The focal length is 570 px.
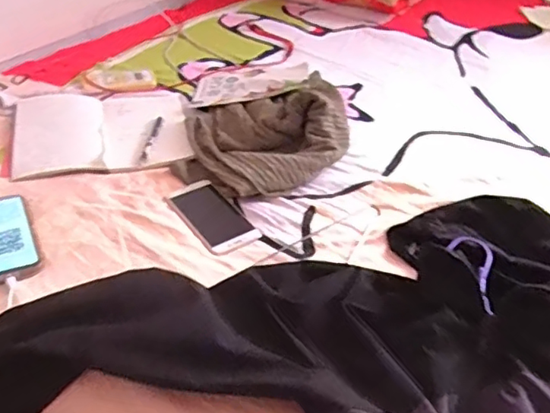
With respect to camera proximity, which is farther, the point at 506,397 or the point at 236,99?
the point at 236,99

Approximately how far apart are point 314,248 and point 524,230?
0.26m

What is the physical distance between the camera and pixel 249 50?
3.807 ft

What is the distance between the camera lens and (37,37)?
1131 mm

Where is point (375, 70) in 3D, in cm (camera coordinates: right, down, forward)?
(19.8, -26.7, 111.7)

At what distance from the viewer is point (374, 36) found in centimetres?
124.6

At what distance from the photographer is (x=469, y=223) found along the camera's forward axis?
29.32 inches

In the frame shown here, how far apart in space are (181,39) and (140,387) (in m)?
0.82

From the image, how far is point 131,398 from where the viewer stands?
54.0 centimetres

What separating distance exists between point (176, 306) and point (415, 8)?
1.07 metres

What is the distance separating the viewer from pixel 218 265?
0.70 m

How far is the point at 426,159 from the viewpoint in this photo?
34.96 inches

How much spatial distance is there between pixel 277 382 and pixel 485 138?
2.034ft

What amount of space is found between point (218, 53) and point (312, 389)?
806 mm

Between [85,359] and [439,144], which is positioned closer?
[85,359]

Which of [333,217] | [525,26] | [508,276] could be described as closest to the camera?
[508,276]

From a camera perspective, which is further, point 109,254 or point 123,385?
point 109,254

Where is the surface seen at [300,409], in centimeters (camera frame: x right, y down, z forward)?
(2.3, 18.2, 51.5)

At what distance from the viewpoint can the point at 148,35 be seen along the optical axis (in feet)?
3.96

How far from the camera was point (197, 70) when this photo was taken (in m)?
1.10

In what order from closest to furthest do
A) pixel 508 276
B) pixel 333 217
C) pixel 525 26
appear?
pixel 508 276 → pixel 333 217 → pixel 525 26

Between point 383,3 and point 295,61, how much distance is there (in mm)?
326

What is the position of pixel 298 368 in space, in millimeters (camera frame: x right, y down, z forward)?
(21, 149, 528)
